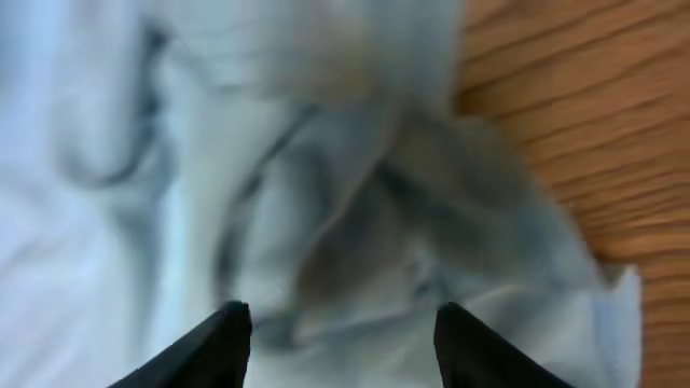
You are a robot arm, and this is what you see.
The distance between the lens and the surface at (672, 120) is 105 mm.
When the surface at (133, 221) and the surface at (666, 133) are compared by camera distance, the farther is the surface at (133, 221).
By my estimate, the surface at (567, 64) is 105 mm from the camera.
From the viewpoint of this photo, the surface at (189, 150) is 131 mm away.
